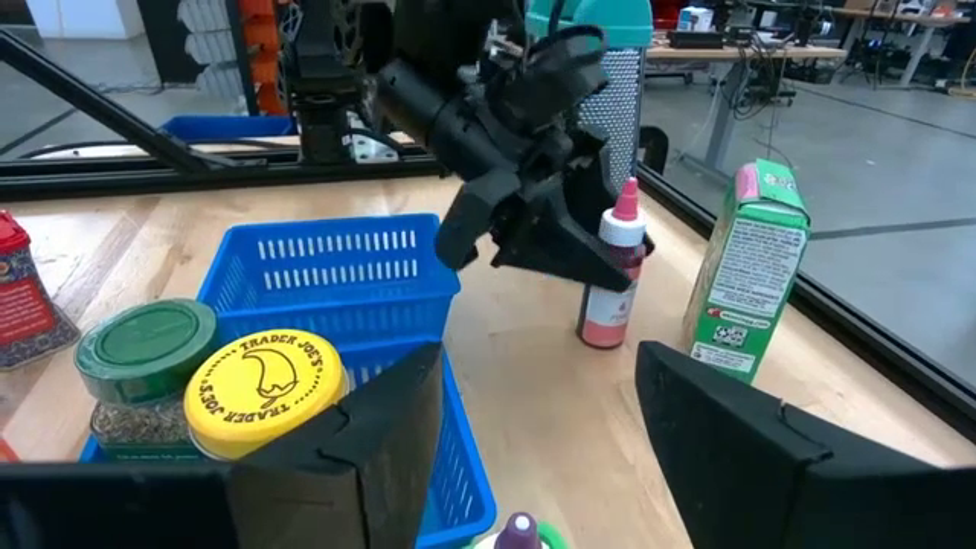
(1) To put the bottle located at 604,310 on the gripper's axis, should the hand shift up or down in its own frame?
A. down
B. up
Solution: A. down
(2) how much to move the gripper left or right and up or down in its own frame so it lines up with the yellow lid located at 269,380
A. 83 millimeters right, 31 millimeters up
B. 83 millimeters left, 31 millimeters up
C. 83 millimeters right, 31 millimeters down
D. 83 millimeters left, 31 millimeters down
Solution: D. 83 millimeters left, 31 millimeters down
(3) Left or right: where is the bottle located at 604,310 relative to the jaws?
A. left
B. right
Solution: B. right
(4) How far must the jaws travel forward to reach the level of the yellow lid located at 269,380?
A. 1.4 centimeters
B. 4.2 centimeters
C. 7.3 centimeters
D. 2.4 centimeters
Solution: B. 4.2 centimeters
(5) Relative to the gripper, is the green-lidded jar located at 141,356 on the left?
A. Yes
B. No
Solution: A. Yes
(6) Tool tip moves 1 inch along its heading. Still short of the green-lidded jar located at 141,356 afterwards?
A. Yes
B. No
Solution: A. Yes
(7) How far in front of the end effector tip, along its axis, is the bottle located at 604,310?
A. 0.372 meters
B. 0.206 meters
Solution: B. 0.206 meters
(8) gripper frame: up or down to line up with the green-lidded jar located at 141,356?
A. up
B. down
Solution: B. down
